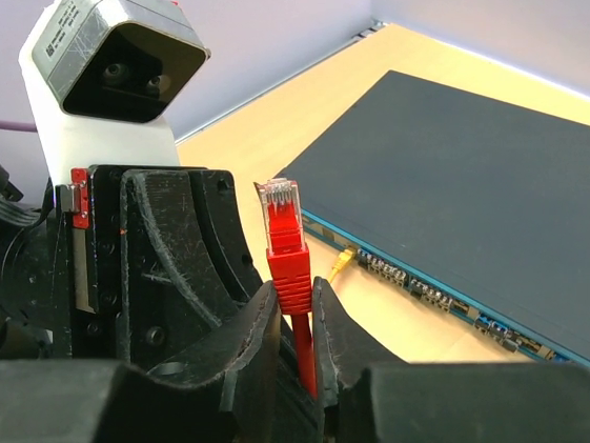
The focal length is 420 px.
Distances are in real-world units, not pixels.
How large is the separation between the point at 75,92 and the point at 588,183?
48.0cm

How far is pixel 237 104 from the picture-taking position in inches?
30.04

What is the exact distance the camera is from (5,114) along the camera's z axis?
0.574 m

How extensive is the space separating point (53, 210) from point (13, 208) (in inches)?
1.94

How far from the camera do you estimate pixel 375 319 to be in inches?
16.76

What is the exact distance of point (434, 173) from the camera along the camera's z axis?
47.9 centimetres

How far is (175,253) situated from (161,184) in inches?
0.95

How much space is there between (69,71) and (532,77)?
2.228 ft

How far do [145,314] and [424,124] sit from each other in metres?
0.472

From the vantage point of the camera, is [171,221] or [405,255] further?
[405,255]

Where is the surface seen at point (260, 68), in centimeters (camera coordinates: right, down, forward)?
(-6.1, -27.0, 74.9)

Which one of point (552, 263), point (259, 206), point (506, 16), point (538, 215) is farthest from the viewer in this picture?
point (506, 16)

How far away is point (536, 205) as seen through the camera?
423 mm

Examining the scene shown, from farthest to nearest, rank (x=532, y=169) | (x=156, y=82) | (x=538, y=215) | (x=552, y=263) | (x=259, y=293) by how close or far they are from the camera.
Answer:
(x=532, y=169) → (x=538, y=215) → (x=552, y=263) → (x=156, y=82) → (x=259, y=293)

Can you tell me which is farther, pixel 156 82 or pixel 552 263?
pixel 552 263

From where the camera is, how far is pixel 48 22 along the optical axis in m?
0.135

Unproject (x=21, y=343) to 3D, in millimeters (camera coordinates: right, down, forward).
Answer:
(-275, 123, 421)

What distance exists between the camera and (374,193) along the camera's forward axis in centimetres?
47.8

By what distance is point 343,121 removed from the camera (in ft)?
1.879

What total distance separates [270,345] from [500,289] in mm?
336

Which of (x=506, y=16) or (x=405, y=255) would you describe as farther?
(x=506, y=16)

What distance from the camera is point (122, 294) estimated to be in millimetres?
147

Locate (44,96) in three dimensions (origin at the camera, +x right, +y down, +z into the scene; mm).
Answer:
(-82, -41, 140)
